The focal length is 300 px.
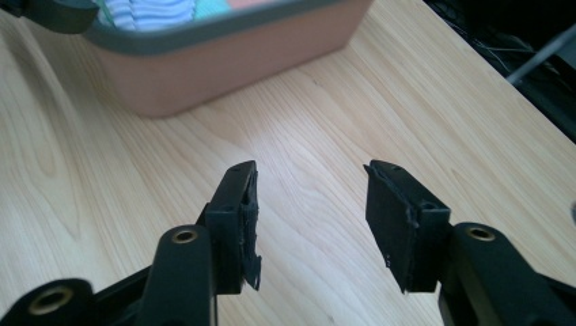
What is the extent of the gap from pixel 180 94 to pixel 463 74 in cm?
33.4

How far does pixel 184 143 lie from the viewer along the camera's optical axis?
233 mm

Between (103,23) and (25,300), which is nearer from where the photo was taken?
(25,300)

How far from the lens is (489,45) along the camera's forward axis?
1.581 meters

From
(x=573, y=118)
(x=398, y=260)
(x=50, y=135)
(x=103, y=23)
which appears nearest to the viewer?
(x=398, y=260)

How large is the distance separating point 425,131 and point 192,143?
0.748 ft

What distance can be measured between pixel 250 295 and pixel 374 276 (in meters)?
0.093

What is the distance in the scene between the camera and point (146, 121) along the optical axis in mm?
234

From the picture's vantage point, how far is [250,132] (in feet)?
0.828

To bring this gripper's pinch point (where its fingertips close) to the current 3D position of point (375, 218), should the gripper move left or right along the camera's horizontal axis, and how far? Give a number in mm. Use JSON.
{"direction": "right", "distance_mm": 20}

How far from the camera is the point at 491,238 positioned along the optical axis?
0.065m

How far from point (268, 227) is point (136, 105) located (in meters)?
0.135

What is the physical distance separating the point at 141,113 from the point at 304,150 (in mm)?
135

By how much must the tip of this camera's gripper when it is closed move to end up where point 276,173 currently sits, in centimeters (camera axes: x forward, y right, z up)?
(12.8, -1.8, -0.2)

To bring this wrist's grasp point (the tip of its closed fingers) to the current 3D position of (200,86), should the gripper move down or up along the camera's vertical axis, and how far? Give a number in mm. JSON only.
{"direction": "up", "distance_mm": 65}

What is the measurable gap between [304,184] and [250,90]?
0.334 ft

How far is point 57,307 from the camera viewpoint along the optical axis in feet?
0.171

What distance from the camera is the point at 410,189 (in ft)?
0.263

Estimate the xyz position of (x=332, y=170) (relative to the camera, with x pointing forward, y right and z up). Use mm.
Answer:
(254, 38, -7)

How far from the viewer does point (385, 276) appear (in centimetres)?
22.1

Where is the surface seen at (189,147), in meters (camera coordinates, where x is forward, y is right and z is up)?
(0.233, -0.077, 0.012)

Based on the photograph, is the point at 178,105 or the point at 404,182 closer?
the point at 404,182

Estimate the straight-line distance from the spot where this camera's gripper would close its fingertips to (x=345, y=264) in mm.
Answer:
131

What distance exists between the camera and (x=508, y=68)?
1540mm

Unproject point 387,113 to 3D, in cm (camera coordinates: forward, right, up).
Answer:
(30.0, 10.2, 5.0)

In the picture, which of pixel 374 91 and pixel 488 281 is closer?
pixel 488 281

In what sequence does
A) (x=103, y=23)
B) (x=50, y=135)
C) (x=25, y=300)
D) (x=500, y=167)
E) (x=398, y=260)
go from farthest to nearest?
(x=500, y=167), (x=50, y=135), (x=103, y=23), (x=398, y=260), (x=25, y=300)
